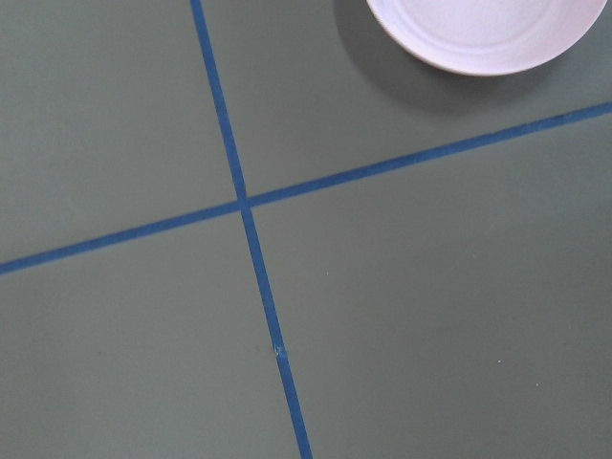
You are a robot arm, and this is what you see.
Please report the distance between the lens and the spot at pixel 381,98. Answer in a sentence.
Along the camera's viewing axis, the spot at pixel 381,98 is 0.408 m out.
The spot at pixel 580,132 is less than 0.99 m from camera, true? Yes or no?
yes
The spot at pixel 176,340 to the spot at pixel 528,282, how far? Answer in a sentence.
From the spot at pixel 176,340 to the spot at pixel 528,282 it is 0.320 m.
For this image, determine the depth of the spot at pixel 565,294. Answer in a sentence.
The spot at pixel 565,294 lies at roughly 0.394 m from the camera.
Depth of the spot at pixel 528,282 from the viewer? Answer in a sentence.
The distance between the camera and the spot at pixel 528,282 comes out to 0.396 m.
